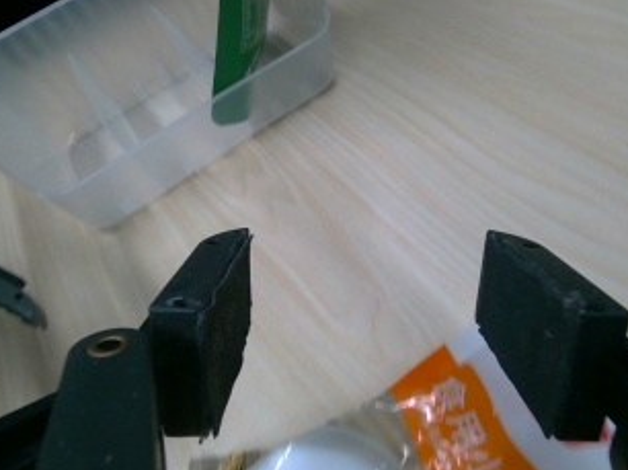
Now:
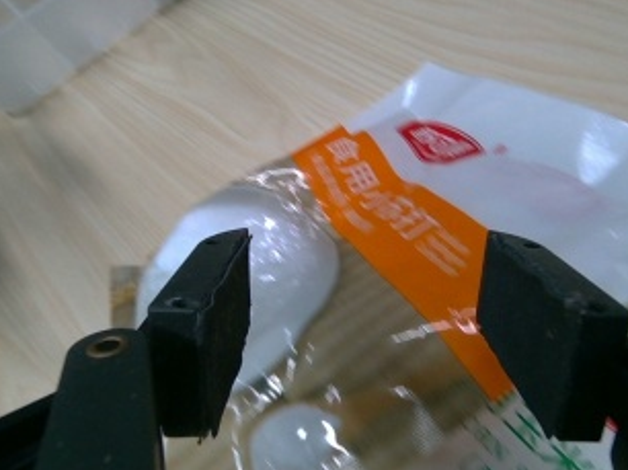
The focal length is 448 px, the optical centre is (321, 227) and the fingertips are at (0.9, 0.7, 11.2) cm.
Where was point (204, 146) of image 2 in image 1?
[290, 317]
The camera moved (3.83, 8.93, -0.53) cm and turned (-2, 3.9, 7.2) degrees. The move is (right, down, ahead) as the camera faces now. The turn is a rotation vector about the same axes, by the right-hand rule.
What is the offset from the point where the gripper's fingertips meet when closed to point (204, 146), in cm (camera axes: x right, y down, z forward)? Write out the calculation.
Match in image 1: (290, 317)
Lens distortion: small
With the camera's turn undone = (290, 317) rotated by (2, -3.9, -7.2) degrees = (270, 306)
Disparity in y = 306 - 146 = 160 px
Pixels from centre = 306 - 227 = 79 px
Depth = (focal length · move down - pixels from centre · move ahead) / disparity = (448 · 8.93 - 79 · (-0.53)) / 160 = (4000.64 - (-41.87)) / 160 = 4042.51 / 160 = 25.3 cm
Right of the camera = (x - centre x) · depth / focal length = (204 - 321) · 25.3 / 448 = -6.6 cm
Down from the camera = (y - centre y) · depth / focal length = (146 - 227) · 25.3 / 448 = -4.6 cm
From the fingertips = (right, down, depth) - fingertips = (-6.6, -4.6, 25.3) - (0.9, 0.7, 11.2) = (-7.5, -5.3, 14.1) cm
Is that point where the fingertips would close? no
